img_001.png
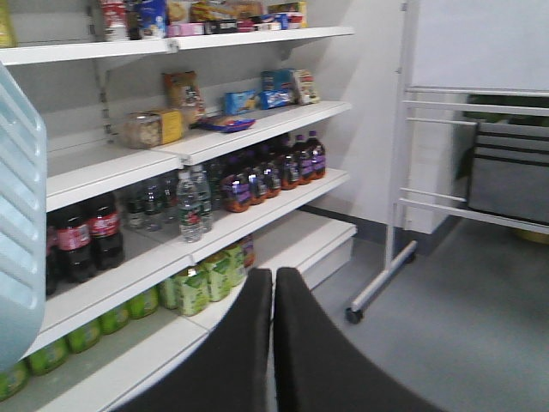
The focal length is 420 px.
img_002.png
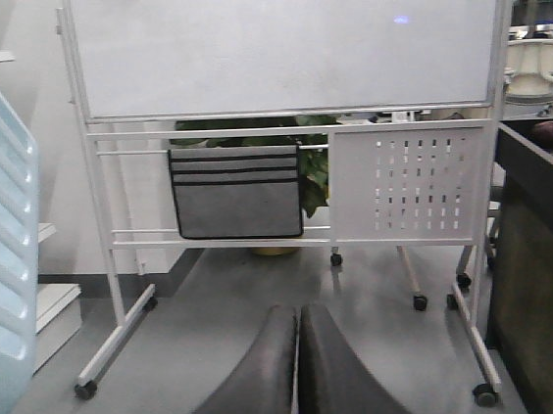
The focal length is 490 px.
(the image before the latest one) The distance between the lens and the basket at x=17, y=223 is 20.7 cm.
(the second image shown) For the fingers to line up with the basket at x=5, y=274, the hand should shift 13.8 cm left.
